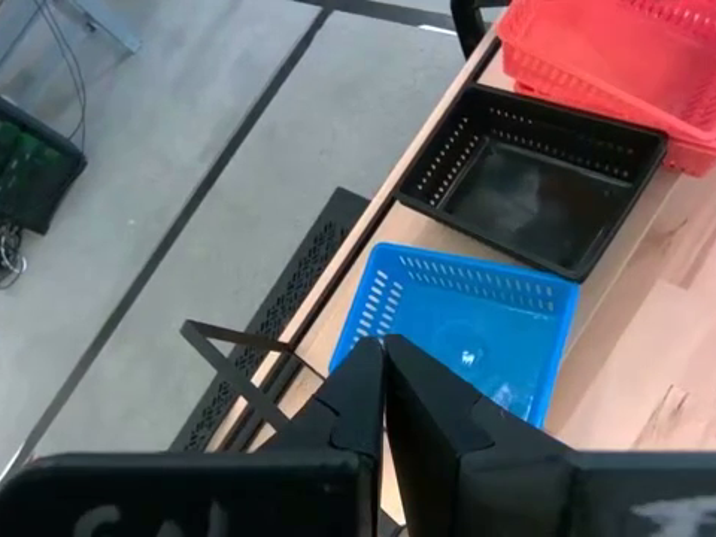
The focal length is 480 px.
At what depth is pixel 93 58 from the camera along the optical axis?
2804 millimetres

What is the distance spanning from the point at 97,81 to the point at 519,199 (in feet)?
9.78

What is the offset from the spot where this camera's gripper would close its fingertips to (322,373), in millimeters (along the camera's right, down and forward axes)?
(-37, 76, 332)

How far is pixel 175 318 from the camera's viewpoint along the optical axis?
178.4cm

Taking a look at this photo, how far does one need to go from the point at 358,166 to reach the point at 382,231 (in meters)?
1.23

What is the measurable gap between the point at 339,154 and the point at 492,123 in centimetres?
134.5

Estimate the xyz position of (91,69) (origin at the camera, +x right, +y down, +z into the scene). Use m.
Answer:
(-1.576, -1.178, 2.769)

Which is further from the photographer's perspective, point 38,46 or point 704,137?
point 38,46

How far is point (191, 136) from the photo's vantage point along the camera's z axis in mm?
2138

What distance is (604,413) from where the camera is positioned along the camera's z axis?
14.65 inches

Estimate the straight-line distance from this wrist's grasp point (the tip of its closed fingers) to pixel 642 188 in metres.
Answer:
0.29

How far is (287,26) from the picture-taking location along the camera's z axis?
212.1cm

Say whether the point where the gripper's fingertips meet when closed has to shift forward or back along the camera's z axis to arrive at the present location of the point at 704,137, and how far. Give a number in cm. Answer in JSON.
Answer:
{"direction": "forward", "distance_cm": 20.1}

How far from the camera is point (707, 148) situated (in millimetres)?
318

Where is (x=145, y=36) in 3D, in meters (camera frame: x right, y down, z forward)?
(-1.189, -1.296, 2.634)

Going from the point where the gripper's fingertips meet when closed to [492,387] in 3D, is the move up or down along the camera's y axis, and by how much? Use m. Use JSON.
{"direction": "down", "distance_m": 0.071}

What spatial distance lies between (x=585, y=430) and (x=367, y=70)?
1677 mm

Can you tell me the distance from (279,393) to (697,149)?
0.40 metres

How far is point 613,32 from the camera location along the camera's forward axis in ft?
1.30

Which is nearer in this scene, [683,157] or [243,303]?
[683,157]

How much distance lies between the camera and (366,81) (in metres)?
1.79

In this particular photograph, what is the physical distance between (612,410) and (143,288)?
188.4cm

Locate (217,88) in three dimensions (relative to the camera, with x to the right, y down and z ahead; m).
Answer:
(-0.648, -0.823, 2.182)

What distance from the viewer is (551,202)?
0.40 m

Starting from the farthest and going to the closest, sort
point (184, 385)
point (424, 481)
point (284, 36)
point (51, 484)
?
point (284, 36), point (184, 385), point (424, 481), point (51, 484)

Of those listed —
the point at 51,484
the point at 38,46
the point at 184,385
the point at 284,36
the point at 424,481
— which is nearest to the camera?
the point at 51,484
